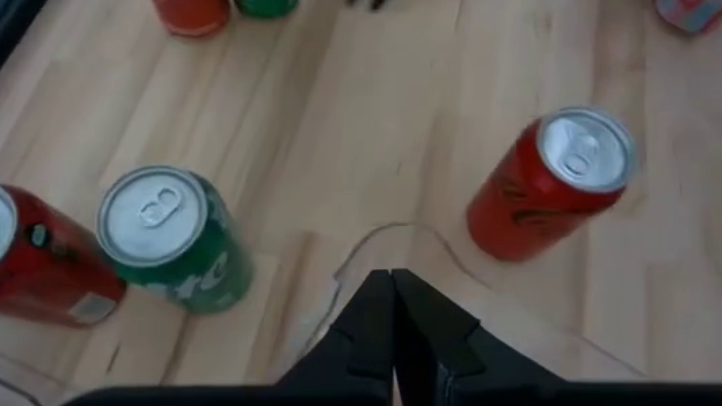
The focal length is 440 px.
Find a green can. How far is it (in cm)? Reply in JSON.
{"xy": [172, 248], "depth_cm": 21.2}
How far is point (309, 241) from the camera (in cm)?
34.3
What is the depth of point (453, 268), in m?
0.339
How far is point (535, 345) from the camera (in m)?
0.320
